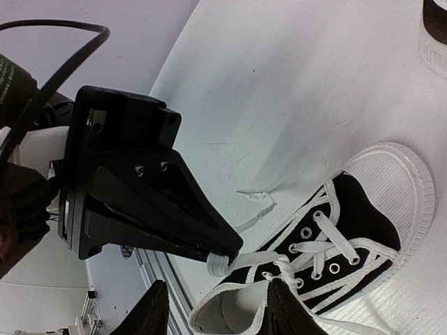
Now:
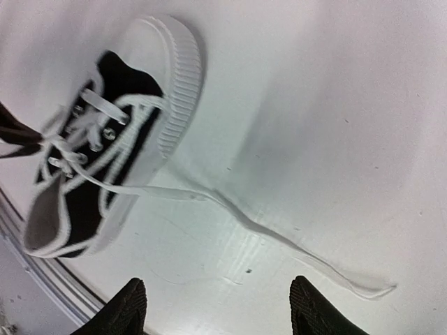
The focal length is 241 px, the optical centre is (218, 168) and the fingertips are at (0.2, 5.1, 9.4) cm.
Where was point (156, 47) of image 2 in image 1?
[406, 197]
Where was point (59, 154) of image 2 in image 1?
[277, 272]
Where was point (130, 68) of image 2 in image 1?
[374, 208]
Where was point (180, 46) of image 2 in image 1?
[426, 200]
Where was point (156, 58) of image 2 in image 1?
[403, 210]
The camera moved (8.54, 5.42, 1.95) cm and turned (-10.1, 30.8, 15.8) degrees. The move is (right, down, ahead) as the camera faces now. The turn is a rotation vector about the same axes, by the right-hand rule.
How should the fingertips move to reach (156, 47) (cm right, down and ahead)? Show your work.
In image 1: (406, 197)
Lens distortion: too large to triangulate
Estimated depth ≈ 15.3 cm
Right of the camera ≈ -4.4 cm
Down from the camera ≈ -8.6 cm
Offset = (right, down, depth) − fingertips = (-4.4, -8.6, 15.3) − (0.2, 5.1, 9.4) = (-4.6, -13.7, 5.9) cm
Is that point where the fingertips would close? no
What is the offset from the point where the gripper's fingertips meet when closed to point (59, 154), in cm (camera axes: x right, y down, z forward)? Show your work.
In image 1: (277, 272)
Lens distortion: too large to triangulate
Estimated depth ≈ 15.5 cm
Right of the camera ≈ -12.0 cm
Down from the camera ≈ -1.0 cm
Offset = (right, down, depth) − fingertips = (-12.0, -1.0, 15.5) − (0.2, 5.1, 9.4) = (-12.2, -6.1, 6.1) cm
Is that point where the fingertips would close? no
